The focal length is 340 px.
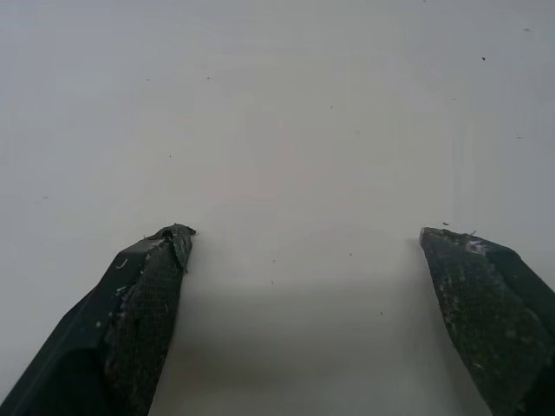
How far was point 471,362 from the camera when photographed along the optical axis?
0.075 meters

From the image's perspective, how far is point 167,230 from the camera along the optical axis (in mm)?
92

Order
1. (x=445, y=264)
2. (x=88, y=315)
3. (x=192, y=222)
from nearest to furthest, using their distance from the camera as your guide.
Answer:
(x=88, y=315)
(x=445, y=264)
(x=192, y=222)

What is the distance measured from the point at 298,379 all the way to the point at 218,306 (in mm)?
30

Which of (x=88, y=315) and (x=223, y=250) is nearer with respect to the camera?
(x=88, y=315)

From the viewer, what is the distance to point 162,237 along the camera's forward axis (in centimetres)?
9.1

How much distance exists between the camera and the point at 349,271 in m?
0.102

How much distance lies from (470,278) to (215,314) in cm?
6.6

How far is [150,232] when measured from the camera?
10.7 cm

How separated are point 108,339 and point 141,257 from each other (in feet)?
0.064

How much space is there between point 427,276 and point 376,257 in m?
0.016

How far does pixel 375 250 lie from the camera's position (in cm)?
10.5

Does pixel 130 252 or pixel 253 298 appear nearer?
pixel 130 252

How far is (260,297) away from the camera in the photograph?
0.099 m

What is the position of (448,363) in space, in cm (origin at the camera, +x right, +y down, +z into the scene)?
(4.6, 4.1, 9.0)

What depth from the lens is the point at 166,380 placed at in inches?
3.42

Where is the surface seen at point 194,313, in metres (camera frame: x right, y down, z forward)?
(-0.023, 0.029, 0.097)

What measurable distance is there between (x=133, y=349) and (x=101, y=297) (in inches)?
0.48

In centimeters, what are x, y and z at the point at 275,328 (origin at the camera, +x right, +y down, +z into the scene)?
(0.0, 3.3, 9.5)

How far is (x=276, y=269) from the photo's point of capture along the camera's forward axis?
103 mm

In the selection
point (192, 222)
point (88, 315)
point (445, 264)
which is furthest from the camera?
point (192, 222)

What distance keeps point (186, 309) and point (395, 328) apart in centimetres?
6.0

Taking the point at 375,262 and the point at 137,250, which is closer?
the point at 137,250
